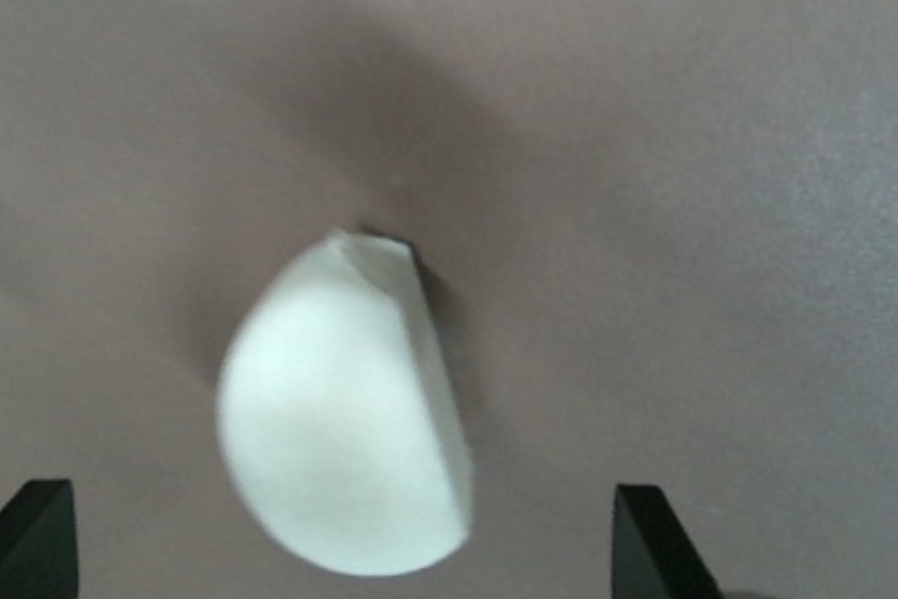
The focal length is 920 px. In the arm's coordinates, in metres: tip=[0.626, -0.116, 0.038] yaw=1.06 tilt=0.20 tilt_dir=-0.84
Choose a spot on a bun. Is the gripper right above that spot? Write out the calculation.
Bun: pixel (347, 406)
Going straight down, the gripper lands at: (348, 512)
Offset right in the image ≈ 0.000 m
Offset up in the image ≈ 0.022 m
Image right, in the arm's axes = (cos(yaw), sin(yaw)) = (cos(1.06), sin(1.06)) = (0.489, 0.872)
Image up, in the arm's axes = (-sin(yaw), cos(yaw)) = (-0.872, 0.489)
Move = offset right × image right + offset up × image up = 0.000 × (0.489, 0.872) + 0.022 × (-0.872, 0.489) = (-0.019, 0.011) m
Goal = tip + move = (0.626, -0.116) + (-0.019, 0.011) = (0.607, -0.105) m
Distance to move = √((-0.019)² + 0.011²) = 0.022 m
Lined up (within 0.02 m)? 0.022 ≥ 0.02, so no
